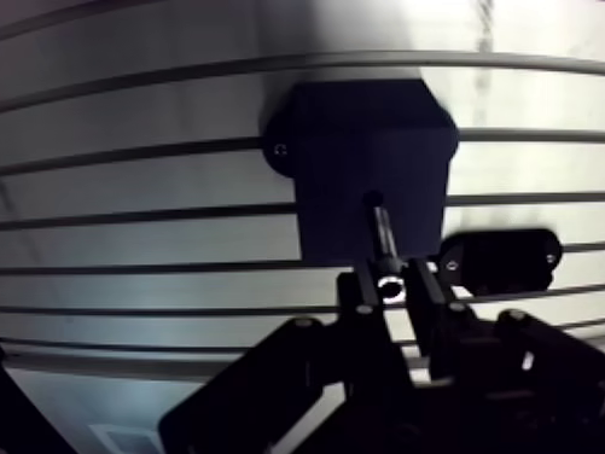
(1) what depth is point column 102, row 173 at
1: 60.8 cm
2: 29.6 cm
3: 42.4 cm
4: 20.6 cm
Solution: 2
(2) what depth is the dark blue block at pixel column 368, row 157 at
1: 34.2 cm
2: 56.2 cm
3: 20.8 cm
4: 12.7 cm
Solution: 3
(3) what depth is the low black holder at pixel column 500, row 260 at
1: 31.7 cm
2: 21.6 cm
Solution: 1
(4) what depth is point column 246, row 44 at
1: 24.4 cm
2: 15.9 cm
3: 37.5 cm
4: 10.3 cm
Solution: 1
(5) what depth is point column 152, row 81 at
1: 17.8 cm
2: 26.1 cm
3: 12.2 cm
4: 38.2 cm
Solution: 2
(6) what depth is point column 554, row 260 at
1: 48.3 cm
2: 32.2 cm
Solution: 2
